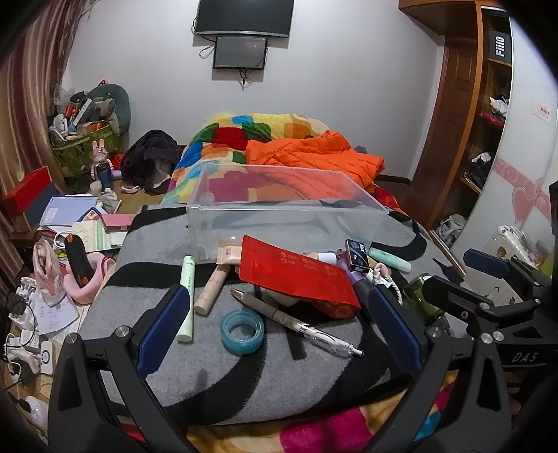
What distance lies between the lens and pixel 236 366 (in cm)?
15.0

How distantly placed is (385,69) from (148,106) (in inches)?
86.38

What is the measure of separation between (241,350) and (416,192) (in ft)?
8.78

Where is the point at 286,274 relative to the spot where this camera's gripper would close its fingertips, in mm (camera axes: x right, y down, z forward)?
(7, 8, 52)

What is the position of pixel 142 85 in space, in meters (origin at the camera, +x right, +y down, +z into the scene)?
(-1.133, -1.160, 1.226)

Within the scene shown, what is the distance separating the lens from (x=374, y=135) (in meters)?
1.93

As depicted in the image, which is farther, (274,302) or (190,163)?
(190,163)

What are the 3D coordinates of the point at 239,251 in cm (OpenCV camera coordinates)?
(-4.5, 2.9, 23.7)

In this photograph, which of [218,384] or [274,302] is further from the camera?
[274,302]

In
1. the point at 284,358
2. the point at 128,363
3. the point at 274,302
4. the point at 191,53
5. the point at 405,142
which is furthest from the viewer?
the point at 405,142

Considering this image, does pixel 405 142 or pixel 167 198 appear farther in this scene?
pixel 405 142

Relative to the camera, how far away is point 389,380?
0.14 metres

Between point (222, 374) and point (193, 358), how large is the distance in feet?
0.10

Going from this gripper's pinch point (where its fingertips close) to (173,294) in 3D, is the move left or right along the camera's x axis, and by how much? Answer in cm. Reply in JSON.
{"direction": "left", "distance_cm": 4.9}

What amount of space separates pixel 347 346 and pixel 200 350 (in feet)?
0.43

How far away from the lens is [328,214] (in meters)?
0.25

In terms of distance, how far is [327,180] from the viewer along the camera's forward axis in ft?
1.31

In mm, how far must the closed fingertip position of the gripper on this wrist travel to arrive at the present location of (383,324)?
69

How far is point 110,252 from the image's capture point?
0.54 meters

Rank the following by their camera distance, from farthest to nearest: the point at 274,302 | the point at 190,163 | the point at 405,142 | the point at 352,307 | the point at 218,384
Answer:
the point at 405,142
the point at 190,163
the point at 274,302
the point at 352,307
the point at 218,384

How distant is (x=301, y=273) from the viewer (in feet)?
0.63

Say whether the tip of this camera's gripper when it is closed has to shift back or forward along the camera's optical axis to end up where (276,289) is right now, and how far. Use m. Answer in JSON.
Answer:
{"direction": "forward", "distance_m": 0.034}

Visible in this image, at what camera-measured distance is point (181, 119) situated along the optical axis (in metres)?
1.52

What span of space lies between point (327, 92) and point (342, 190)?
1670mm

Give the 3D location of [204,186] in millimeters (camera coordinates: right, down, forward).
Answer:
(-114, -60, 310)

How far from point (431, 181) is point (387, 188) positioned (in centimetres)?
54.9

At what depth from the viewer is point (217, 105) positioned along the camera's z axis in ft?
5.00
